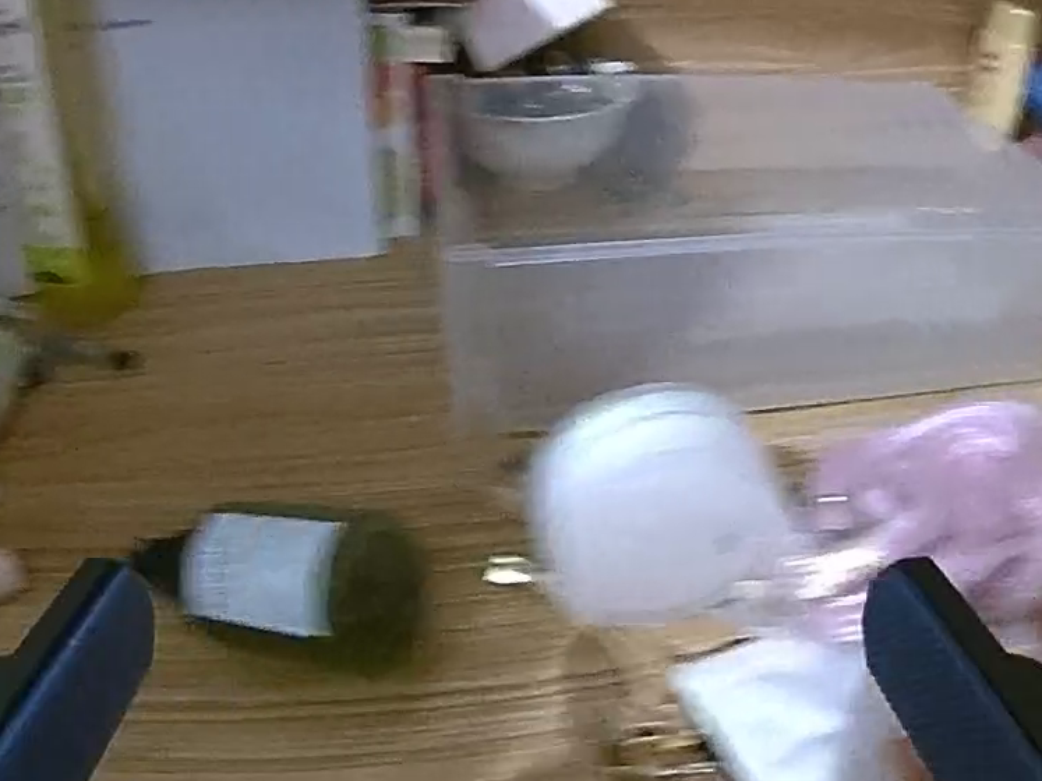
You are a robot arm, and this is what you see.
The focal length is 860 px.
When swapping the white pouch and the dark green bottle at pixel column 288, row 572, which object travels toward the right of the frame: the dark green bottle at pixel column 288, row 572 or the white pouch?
the dark green bottle
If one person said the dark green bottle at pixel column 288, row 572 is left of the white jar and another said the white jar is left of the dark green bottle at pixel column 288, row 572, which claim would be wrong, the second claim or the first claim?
the second claim
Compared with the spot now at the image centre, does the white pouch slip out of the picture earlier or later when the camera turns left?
earlier
